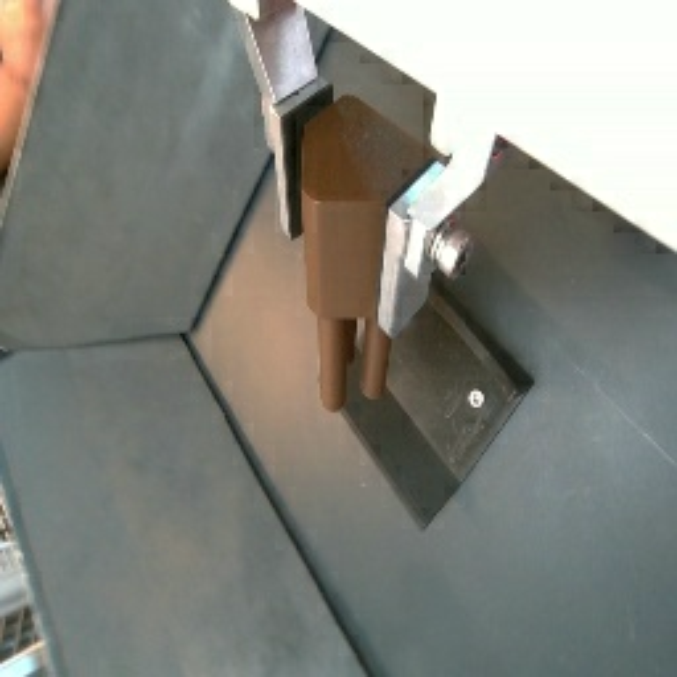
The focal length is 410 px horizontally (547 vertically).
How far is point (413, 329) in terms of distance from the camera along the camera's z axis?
0.328 metres

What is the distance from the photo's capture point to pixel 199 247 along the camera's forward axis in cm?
44.2

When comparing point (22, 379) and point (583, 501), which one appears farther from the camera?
point (22, 379)

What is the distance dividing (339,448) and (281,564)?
98 mm

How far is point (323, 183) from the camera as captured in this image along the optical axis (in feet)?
0.380

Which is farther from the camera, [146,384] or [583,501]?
[146,384]

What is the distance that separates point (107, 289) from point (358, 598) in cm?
35.8

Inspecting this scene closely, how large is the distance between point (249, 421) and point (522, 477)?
0.857 ft

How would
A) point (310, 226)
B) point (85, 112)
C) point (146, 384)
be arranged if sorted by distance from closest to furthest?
point (310, 226) → point (85, 112) → point (146, 384)

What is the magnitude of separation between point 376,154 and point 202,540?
0.350 metres

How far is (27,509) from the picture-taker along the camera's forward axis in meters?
0.400

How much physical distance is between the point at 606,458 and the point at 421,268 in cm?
22.7

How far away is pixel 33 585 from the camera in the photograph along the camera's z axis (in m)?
0.374

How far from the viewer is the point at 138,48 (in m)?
0.376

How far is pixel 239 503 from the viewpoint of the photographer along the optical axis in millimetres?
401

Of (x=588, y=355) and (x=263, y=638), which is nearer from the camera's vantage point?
(x=588, y=355)

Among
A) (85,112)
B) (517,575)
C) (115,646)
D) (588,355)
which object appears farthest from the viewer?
(85,112)

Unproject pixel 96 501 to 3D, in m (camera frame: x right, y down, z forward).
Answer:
(-0.230, 0.120, 0.402)

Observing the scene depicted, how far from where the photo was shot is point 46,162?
0.406 metres

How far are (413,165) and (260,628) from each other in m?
0.339

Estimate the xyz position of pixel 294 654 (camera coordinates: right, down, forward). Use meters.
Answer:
(-0.031, 0.202, 0.348)

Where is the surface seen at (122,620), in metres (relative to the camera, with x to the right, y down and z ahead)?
(-0.183, 0.186, 0.359)

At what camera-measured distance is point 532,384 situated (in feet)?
0.938
